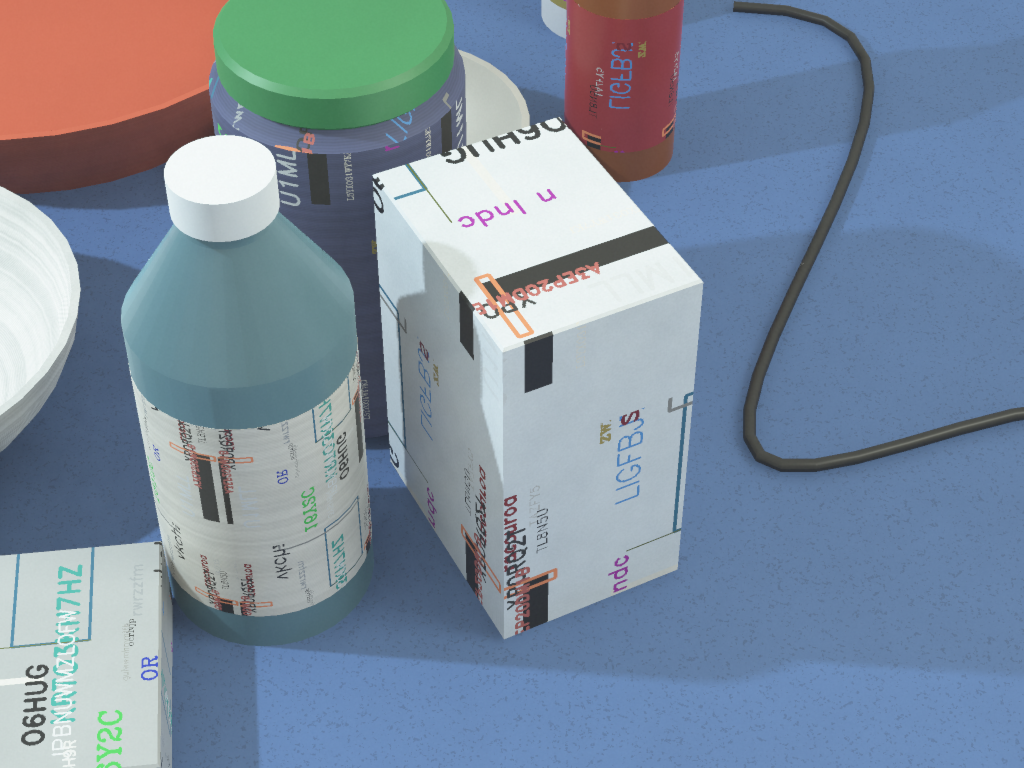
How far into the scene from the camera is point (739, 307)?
0.737m

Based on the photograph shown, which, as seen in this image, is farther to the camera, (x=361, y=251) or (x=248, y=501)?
(x=361, y=251)

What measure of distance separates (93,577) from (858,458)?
259 millimetres

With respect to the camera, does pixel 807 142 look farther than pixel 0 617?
Yes

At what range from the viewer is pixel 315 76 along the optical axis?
58.8 centimetres

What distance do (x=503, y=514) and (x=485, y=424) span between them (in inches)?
1.18

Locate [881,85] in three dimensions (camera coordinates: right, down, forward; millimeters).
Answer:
(157, -127, 837)

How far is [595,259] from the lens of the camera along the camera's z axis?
563 mm

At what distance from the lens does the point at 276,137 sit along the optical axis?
0.596 metres

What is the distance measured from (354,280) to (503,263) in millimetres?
83

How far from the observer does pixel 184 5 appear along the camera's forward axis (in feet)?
2.863

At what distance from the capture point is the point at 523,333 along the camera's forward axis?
541mm

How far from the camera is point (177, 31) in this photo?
85.8 centimetres

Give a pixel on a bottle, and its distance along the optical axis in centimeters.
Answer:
(250,405), 54.9 centimeters

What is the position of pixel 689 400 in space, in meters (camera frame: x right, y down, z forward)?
(0.053, 0.005, 0.589)

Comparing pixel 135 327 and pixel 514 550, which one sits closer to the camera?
pixel 135 327

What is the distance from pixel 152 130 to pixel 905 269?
0.295 metres

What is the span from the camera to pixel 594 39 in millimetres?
746
